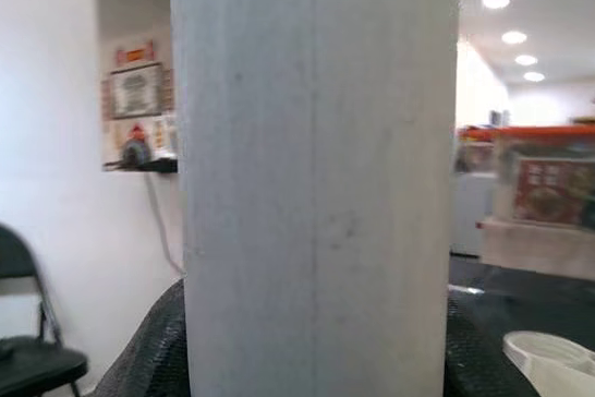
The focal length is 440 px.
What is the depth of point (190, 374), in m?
0.062
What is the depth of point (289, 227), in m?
0.054
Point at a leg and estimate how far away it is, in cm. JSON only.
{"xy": [317, 243], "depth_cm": 5.4}
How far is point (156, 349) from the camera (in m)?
0.065
